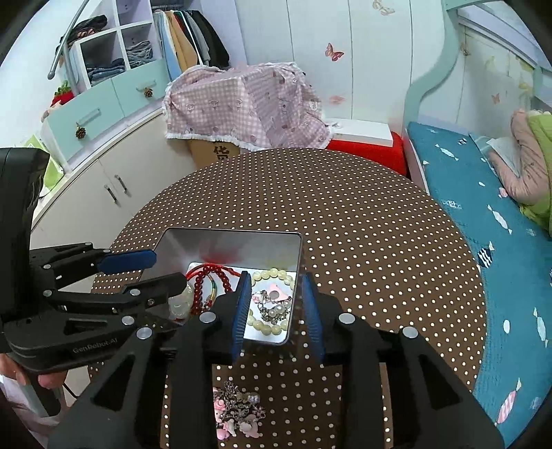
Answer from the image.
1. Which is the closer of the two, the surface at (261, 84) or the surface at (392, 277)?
surface at (392, 277)
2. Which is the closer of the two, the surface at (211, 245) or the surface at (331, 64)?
surface at (211, 245)
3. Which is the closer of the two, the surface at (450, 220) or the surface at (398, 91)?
surface at (450, 220)
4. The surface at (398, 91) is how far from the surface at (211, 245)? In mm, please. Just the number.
1485
